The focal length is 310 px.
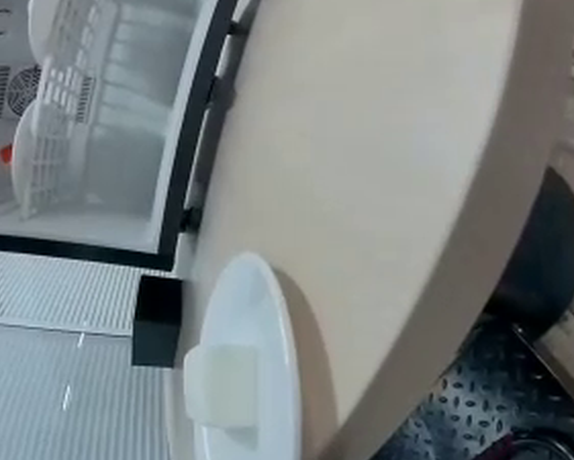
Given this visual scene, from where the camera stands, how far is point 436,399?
58.5 cm

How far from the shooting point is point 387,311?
0.268 feet

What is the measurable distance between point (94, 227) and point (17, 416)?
0.659 meters

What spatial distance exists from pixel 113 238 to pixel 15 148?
163 millimetres

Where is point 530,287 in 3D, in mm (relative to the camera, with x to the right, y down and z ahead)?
(548, 94, 595)

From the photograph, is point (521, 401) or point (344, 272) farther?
point (521, 401)

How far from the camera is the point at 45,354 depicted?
73.6 centimetres

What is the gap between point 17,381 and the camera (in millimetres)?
623

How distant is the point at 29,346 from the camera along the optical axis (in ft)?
2.414

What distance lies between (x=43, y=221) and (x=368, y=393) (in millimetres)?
428

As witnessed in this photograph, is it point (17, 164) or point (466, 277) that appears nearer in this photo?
point (466, 277)

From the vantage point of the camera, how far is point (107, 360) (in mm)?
801

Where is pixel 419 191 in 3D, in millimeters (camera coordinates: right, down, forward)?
(37, -12, 86)

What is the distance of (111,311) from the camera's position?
0.981 meters

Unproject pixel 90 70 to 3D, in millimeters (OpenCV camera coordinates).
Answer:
(-317, -287, 476)

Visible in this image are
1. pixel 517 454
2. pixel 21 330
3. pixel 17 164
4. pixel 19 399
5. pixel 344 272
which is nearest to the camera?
pixel 344 272

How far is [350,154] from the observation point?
116mm

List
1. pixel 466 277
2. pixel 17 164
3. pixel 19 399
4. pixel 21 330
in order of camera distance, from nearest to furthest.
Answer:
pixel 466 277 < pixel 17 164 < pixel 19 399 < pixel 21 330

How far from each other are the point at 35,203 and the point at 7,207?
4.2 centimetres

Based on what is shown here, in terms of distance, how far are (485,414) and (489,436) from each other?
4.6 centimetres

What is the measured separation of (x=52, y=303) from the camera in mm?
918

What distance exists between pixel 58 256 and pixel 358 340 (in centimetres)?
38.2

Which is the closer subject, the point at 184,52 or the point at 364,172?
the point at 364,172
